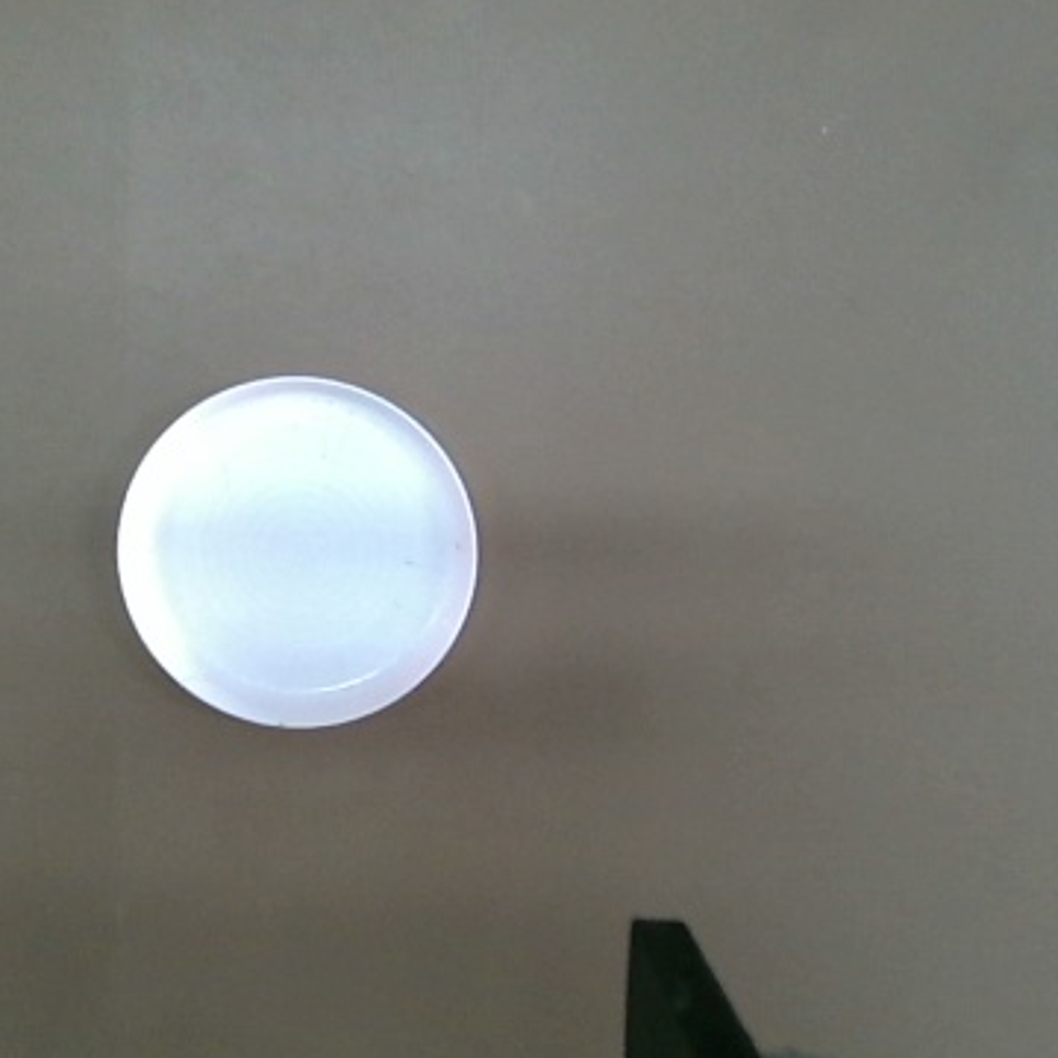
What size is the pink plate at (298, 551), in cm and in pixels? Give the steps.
Real size ≈ 18.7 cm
Edge pixels: (116, 552), (477, 552)
Apparent size = 477 - 116 = 361 px
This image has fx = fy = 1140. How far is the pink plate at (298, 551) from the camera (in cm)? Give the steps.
Distance from the camera = focal length * real size / apparent size = 1140 * 18.7 / 361 = 59.1 cm
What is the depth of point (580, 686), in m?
0.620
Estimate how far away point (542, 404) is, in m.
0.592
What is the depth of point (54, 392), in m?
0.589
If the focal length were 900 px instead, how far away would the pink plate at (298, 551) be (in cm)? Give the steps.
Distance from the camera = focal length * real size / apparent size = 900 * 18.7 / 361 = 46.6 cm
